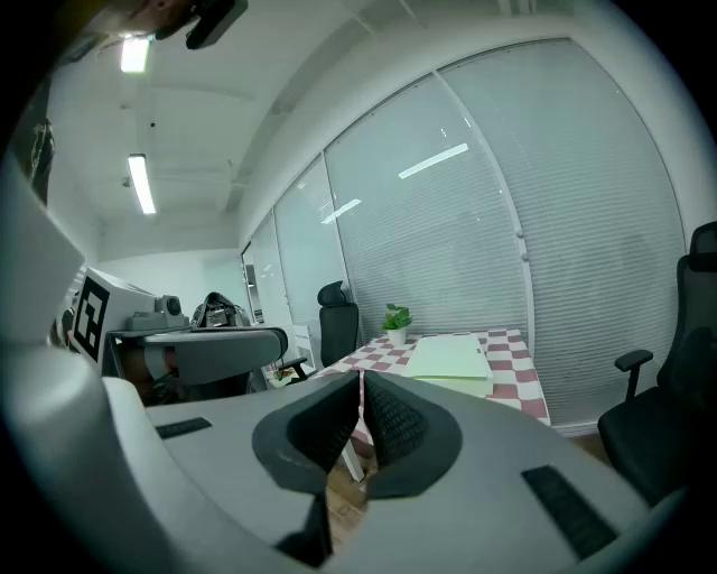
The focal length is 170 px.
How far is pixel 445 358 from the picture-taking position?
0.501m

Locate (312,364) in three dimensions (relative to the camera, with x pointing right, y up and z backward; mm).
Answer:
(-458, -756, -1500)

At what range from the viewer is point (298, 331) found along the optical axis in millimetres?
1635

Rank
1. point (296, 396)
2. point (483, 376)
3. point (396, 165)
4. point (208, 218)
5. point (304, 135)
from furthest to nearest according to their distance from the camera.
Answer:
point (208, 218) → point (304, 135) → point (396, 165) → point (483, 376) → point (296, 396)

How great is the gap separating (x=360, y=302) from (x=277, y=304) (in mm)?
1456

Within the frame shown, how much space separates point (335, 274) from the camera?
4.524ft

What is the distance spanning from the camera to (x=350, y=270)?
1288 mm

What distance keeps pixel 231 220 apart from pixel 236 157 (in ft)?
5.341

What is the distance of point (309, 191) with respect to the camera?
4.876 feet

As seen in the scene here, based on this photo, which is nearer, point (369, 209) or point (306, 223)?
point (369, 209)

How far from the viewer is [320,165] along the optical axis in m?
1.351

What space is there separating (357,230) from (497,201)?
2.893 ft

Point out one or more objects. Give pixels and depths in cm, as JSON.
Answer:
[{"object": "small potted plant", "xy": [396, 324], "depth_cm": 87.1}]

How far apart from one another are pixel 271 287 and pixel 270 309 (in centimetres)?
37.2

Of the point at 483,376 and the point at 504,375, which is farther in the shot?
the point at 504,375

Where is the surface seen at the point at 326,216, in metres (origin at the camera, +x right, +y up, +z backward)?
(-0.285, 0.588, -1.369)

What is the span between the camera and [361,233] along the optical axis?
1179 mm

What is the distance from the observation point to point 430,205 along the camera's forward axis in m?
0.858
